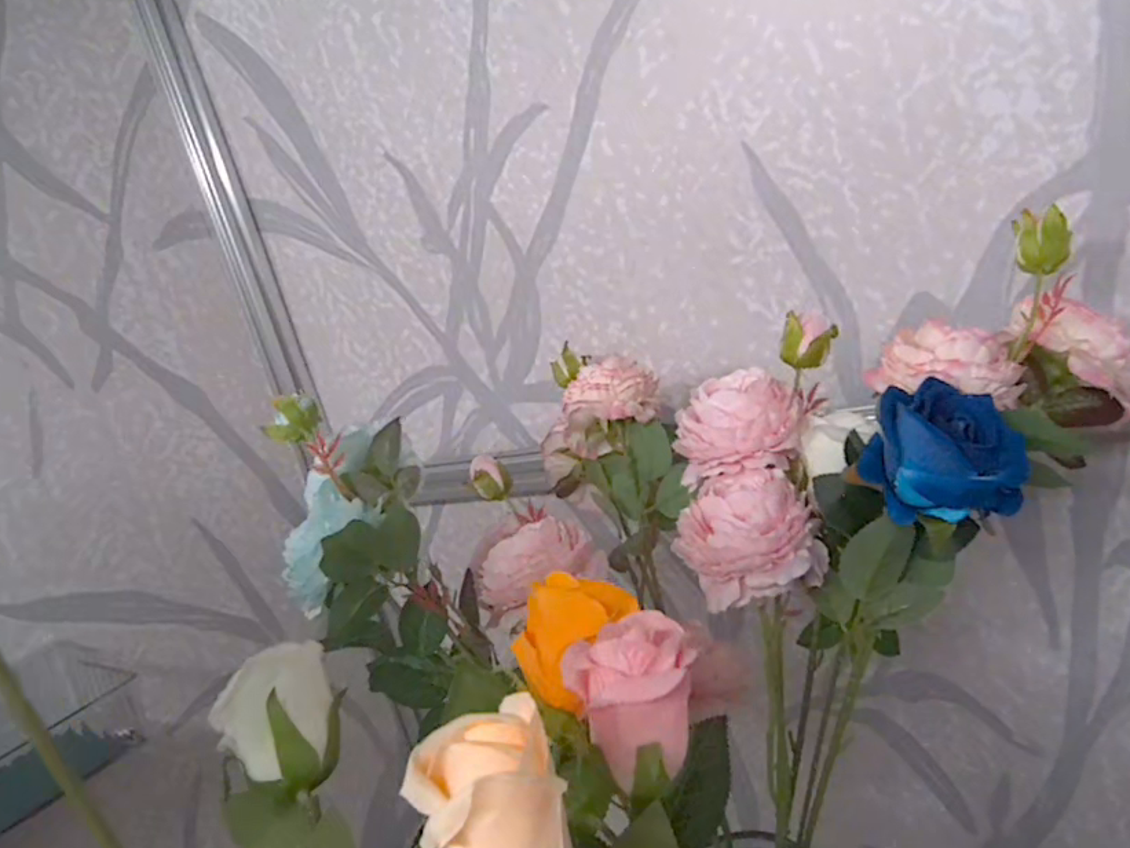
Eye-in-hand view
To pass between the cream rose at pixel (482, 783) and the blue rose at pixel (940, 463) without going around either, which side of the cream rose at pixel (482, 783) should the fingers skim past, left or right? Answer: Right.
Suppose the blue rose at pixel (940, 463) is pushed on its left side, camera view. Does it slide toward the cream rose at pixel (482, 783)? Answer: No.
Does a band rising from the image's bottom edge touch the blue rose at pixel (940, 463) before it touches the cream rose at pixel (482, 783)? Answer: No.
